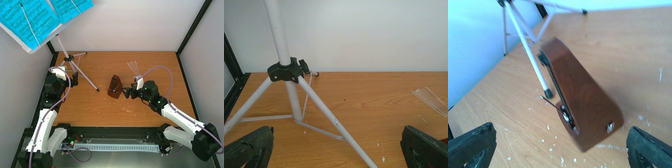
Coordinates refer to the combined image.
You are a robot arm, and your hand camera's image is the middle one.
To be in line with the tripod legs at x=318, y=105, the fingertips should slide 3.3 centimeters left.
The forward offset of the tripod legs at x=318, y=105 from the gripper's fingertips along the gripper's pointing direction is 14.0 centimeters.
